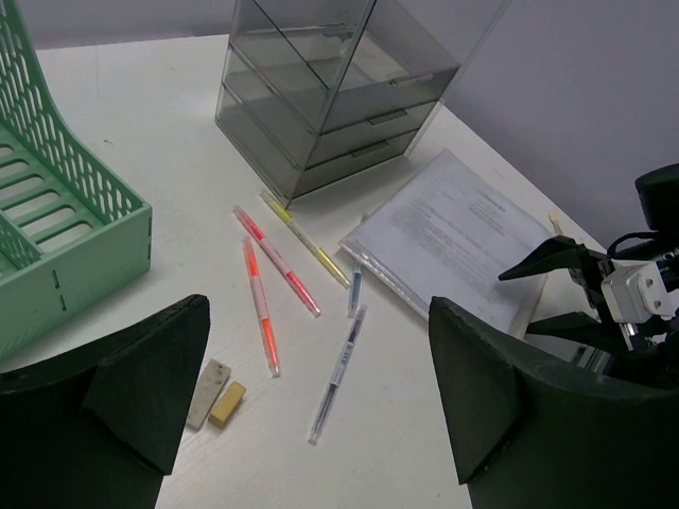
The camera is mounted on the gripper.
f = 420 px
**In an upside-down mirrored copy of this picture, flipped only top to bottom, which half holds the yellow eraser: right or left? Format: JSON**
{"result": "left"}

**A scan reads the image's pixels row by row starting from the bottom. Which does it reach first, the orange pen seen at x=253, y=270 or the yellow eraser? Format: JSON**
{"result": "the yellow eraser"}

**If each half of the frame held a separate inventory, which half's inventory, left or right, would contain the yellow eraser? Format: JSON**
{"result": "left"}

